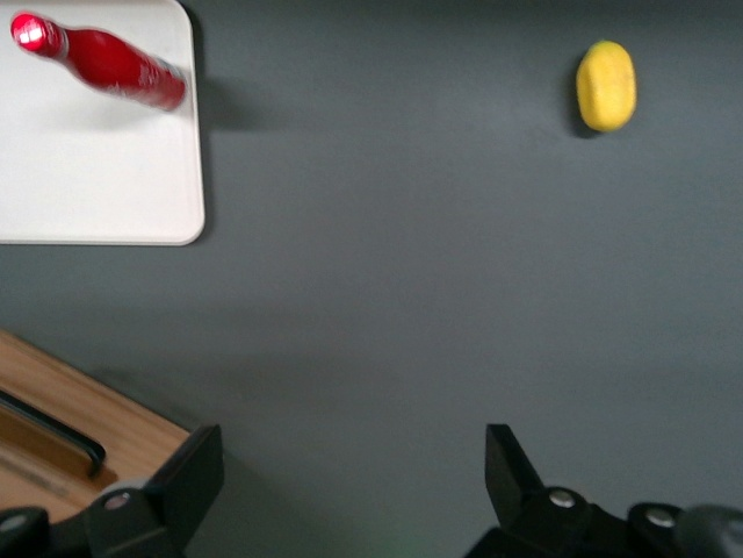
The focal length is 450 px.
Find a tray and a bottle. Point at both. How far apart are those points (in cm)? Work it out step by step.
Tray: pixel (101, 169), depth ≈ 51.0 cm
Bottle: pixel (105, 61), depth ≈ 36.8 cm
Offset across the image ≈ 10.6 cm
Depth offset = 51.0 - 36.8 = 14.2 cm
Distance = sqrt(offset across the image^2 + depth offset^2) = sqrt(10.6^2 + 14.2^2) = 17.7 cm
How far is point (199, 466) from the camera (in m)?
0.123
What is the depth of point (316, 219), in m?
0.516
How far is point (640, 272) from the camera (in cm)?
51.9
